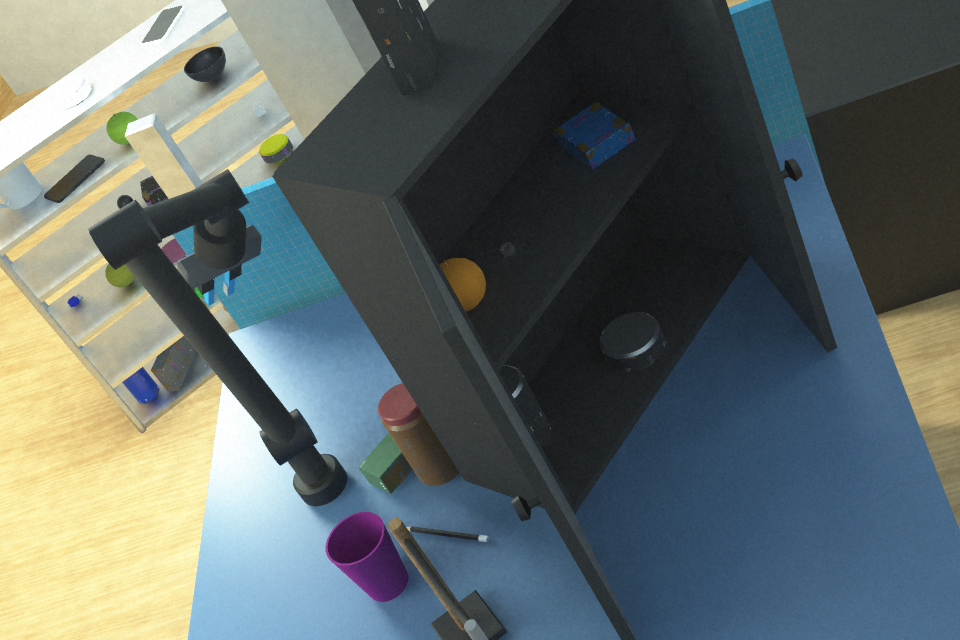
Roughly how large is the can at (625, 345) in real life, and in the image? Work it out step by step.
Physical size: about 8.2 cm
Edges: (605, 355), (660, 328)
Apparent size = sqrt((660 - 605)^2 + (355 - 328)^2) = 61 px
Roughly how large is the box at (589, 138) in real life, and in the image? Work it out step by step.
Physical size: about 7.6 cm
Edges: (570, 152), (619, 117)
Apparent size = sqrt((619 - 570)^2 + (152 - 117)^2) = 60 px
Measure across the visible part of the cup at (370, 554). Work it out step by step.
Physical size: about 11.9 cm
Edges: (339, 523), (404, 588)
Apparent size = sqrt((404 - 339)^2 + (588 - 523)^2) = 92 px
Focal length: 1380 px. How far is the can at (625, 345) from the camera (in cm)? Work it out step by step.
Distance = focal length * physical size / apparent size = 1380 * 8.2 / 61 = 185.5 cm
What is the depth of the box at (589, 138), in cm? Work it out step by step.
Distance = focal length * physical size / apparent size = 1380 * 7.6 / 60 = 174.8 cm
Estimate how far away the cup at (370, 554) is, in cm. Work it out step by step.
Distance = focal length * physical size / apparent size = 1380 * 11.9 / 92 = 178.5 cm
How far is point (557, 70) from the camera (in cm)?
184.7
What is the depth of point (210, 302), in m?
2.12
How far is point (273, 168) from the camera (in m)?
3.57
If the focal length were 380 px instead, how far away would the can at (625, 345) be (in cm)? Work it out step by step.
Distance = focal length * physical size / apparent size = 380 * 8.2 / 61 = 51.1 cm
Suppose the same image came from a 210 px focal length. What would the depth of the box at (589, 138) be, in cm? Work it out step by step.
Distance = focal length * physical size / apparent size = 210 * 7.6 / 60 = 26.6 cm
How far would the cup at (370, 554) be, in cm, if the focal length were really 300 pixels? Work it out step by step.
Distance = focal length * physical size / apparent size = 300 * 11.9 / 92 = 38.8 cm
